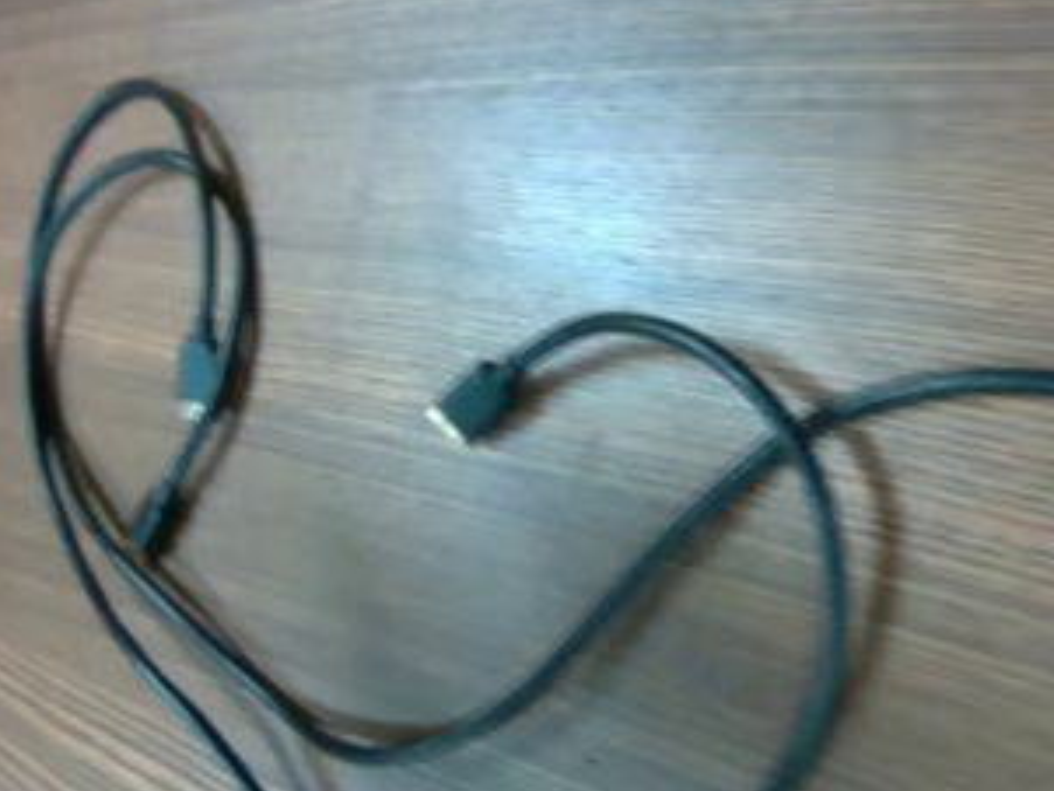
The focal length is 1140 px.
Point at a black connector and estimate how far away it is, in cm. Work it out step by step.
Location: (481, 400)
Endpoints: (446, 435), (513, 368)
Size in pixels = sqrt((513 - 446)^2 + (435 - 368)^2) = 95 px
True size ≈ 2.7 cm
Depth = focal length * true size / size in pixels = 1140 * 2.7 / 95 = 32.4 cm
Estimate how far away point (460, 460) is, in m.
0.327
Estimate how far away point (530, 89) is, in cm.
31.8
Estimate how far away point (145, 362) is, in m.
0.408
